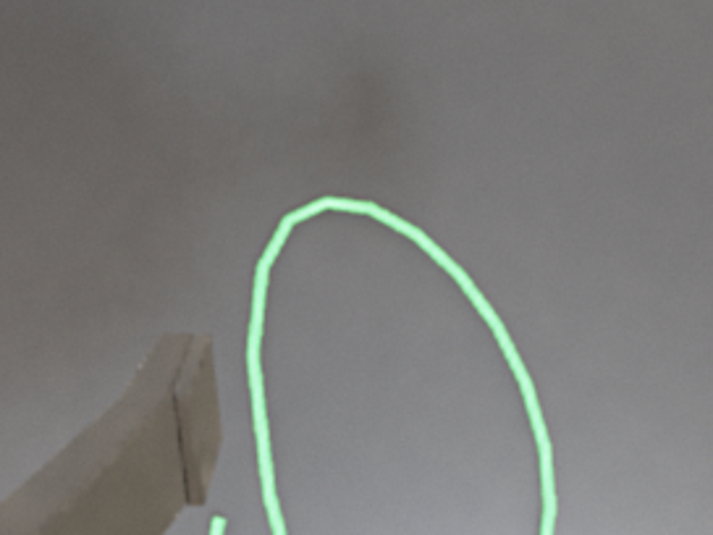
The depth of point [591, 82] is 36 cm.
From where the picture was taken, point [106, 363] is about 33 cm away.
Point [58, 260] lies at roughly 34 cm from the camera.
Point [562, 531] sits 33 cm from the camera.
